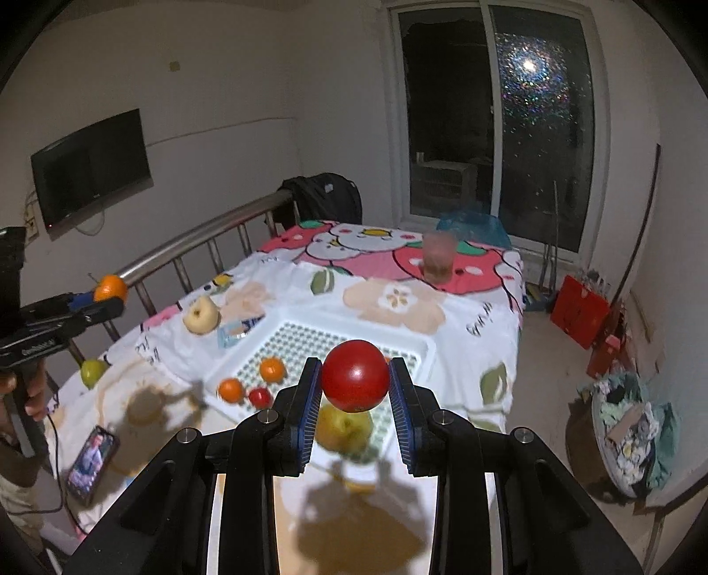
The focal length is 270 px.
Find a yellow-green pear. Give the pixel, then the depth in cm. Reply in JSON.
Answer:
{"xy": [346, 426], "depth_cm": 26.5}

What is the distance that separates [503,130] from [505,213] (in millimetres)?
621

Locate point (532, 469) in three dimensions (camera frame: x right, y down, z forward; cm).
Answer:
(4.5, 4.4, 4.6)

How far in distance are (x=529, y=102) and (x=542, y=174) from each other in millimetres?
528

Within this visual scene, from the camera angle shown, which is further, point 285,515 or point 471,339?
point 471,339

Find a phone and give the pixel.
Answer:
(90, 459)

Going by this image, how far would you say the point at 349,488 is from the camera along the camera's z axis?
26.5cm

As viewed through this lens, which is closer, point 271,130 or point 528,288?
point 528,288

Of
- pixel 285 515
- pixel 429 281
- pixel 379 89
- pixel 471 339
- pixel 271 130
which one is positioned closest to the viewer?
pixel 285 515

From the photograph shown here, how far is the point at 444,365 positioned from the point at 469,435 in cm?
37.1

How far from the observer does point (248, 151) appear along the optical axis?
1843mm

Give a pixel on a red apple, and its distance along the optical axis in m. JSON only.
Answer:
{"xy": [355, 374], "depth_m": 0.107}

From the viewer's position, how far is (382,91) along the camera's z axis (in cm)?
162.4

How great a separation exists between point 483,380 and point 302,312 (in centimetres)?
34.9

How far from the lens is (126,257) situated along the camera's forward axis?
1264mm

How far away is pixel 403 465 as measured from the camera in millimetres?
284

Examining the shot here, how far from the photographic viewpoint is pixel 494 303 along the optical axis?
0.537m

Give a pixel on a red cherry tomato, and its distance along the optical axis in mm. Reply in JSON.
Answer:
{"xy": [259, 396], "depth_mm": 349}

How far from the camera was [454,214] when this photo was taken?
194.0cm

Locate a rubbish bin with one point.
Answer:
(628, 442)

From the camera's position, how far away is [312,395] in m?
0.090

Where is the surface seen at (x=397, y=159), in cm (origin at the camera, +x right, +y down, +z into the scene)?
(36.6, -107.7, 195.6)
